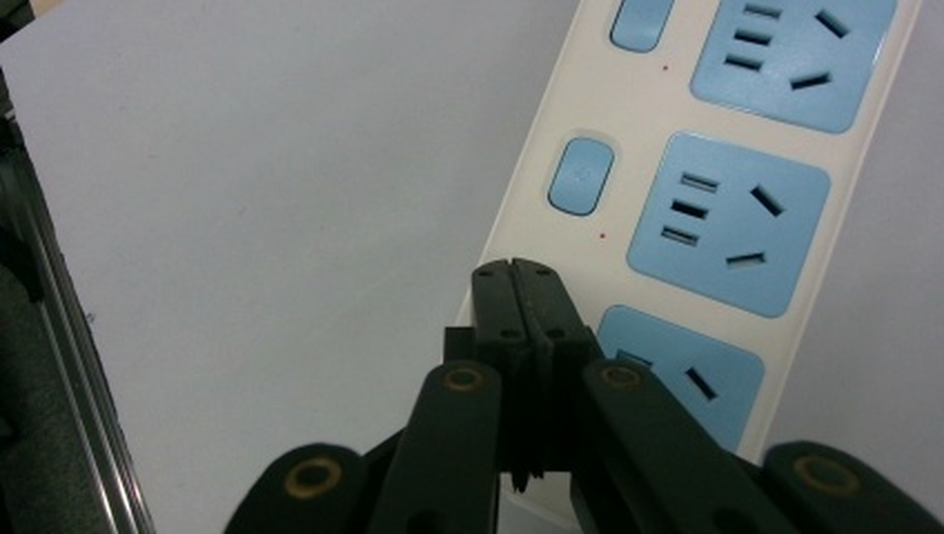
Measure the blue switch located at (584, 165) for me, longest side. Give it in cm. Approx. 1.8 cm
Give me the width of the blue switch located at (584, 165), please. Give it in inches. Approx. 0.4 in
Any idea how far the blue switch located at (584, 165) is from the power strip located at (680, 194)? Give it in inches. Approx. 0.9 in
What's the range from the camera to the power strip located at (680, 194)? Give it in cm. Approx. 10.7 cm
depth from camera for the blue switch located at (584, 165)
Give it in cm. Approx. 11.3 cm
